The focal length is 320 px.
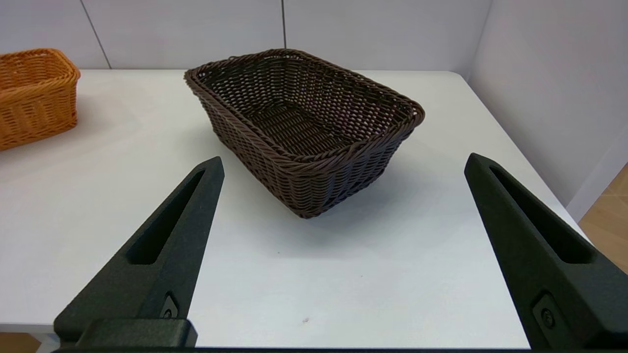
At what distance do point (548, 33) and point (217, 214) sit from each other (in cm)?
52.5

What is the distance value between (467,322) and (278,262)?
171mm

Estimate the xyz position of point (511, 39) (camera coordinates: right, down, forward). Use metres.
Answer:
(0.339, -0.239, 0.540)

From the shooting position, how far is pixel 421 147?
1.509 ft

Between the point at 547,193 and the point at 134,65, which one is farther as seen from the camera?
the point at 134,65

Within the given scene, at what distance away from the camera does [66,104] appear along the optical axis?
0.495 metres

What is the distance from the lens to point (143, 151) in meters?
0.472

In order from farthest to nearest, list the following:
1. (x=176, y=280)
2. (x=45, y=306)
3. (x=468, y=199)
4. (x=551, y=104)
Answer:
(x=551, y=104) → (x=468, y=199) → (x=45, y=306) → (x=176, y=280)

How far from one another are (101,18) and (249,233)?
2.033 feet

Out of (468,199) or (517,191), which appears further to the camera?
(468,199)

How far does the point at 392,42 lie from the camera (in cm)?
65.9

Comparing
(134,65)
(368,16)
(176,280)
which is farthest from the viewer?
(134,65)

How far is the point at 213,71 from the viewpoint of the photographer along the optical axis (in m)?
0.458

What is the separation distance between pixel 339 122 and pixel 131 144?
32.2 centimetres

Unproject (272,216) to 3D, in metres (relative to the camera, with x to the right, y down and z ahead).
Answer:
(-0.048, 0.042, 0.357)

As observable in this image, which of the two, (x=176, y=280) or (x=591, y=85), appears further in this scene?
(x=591, y=85)

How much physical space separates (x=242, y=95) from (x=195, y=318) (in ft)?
1.136

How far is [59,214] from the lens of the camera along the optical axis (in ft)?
1.205

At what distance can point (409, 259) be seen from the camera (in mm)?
305

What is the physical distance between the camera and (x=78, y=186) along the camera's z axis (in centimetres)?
41.0

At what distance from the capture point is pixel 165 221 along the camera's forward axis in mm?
89

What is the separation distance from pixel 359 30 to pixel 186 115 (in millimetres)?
383

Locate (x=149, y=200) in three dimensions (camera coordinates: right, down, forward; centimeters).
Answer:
(-20.1, 2.6, 38.4)
